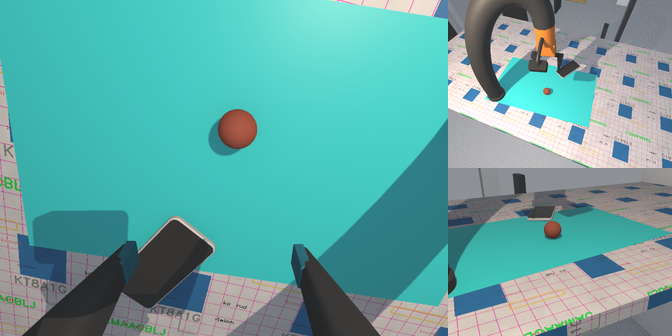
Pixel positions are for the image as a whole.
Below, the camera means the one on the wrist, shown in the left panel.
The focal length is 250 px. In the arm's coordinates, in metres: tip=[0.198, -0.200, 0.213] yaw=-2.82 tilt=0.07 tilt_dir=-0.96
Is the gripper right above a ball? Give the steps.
Ball: at (237, 129)
Where the gripper would land: (227, 163)
Gap right in the picture ≈ 0.011 m
Gap up in the picture ≈ 0.047 m
Picture right, in the arm's axes = (cos(yaw), sin(yaw)) = (cos(-2.82), sin(-2.82)) = (-0.949, -0.316)
Picture up, in the arm's axes = (-sin(yaw), cos(yaw)) = (0.316, -0.949)
Move = gap right * picture right + gap up * picture up = 0.011 * (-0.949, -0.316) + 0.047 * (0.316, -0.949) = (0.004, -0.048) m
Target = tip + move = (0.198, -0.200) + (0.004, -0.048) = (0.202, -0.248) m
Length of the move = sqrt(0.004^2 + (-0.048)^2) = 0.048 m
Lined up (within 0.02 m)? 0.048 >= 0.02, so no
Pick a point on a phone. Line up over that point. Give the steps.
Phone: at (167, 261)
Where the gripper would land: (227, 163)
Gap right in the picture ≈ -0.077 m
Gap up in the picture ≈ -0.134 m
Picture right, in the arm's axes = (cos(yaw), sin(yaw)) = (cos(-2.82), sin(-2.82)) = (-0.949, -0.316)
Picture up, in the arm's axes = (-sin(yaw), cos(yaw)) = (0.316, -0.949)
Move = gap right * picture right + gap up * picture up = -0.077 * (-0.949, -0.316) + (-0.134) * (0.316, -0.949) = (0.031, 0.151) m
Target = tip + move = (0.198, -0.200) + (0.031, 0.151) = (0.229, -0.049) m
Length of the move = sqrt(0.031^2 + 0.151^2) = 0.154 m
Lined up to begin with (within 0.02 m)? 0.154 >= 0.02, so no
